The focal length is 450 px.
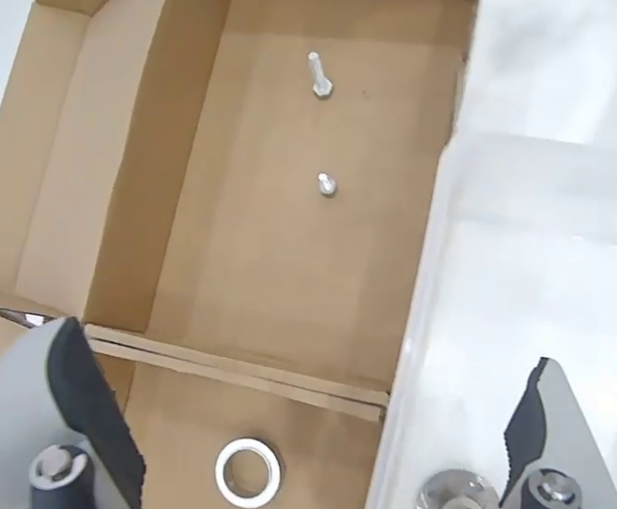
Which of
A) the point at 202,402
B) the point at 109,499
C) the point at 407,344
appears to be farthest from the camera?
the point at 202,402

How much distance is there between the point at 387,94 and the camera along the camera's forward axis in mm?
364

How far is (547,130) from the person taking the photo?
336mm

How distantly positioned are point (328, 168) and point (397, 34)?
0.383 ft

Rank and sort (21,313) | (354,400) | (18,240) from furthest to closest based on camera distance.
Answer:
(18,240), (21,313), (354,400)

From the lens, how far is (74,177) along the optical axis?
0.38 metres

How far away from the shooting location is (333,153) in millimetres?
362

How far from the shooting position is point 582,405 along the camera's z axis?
27.9 centimetres

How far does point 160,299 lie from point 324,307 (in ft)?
0.44

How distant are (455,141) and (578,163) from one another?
6.7cm

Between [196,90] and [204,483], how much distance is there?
0.31 metres

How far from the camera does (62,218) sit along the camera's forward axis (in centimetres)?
37.9

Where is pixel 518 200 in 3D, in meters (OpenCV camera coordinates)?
(0.143, -0.037, 0.315)

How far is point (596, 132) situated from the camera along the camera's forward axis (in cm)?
32.8

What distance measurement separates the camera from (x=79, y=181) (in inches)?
14.71

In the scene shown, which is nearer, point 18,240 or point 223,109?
point 223,109

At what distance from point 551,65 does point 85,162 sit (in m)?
0.36

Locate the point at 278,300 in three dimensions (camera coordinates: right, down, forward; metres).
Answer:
(-0.023, 0.034, 0.340)

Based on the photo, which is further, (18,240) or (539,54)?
(18,240)

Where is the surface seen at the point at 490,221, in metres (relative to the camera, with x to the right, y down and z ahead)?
(0.128, -0.023, 0.323)

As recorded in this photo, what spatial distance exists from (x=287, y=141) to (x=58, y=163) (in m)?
0.23

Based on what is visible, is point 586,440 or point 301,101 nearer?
point 586,440

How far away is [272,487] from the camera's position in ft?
0.95
